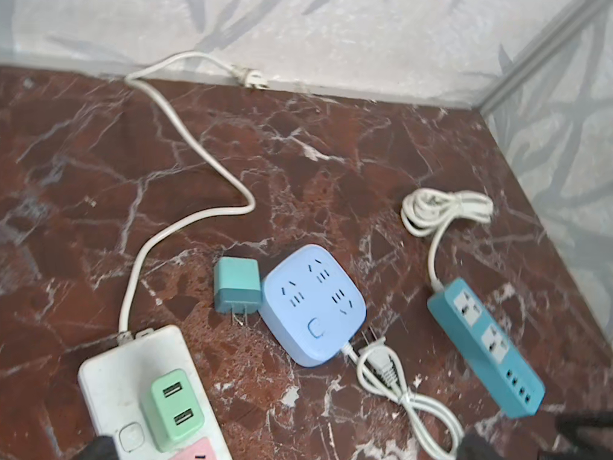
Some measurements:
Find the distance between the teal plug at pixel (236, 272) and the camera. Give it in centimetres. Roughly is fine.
39 cm.

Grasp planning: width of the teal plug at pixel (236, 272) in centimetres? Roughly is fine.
4 cm.

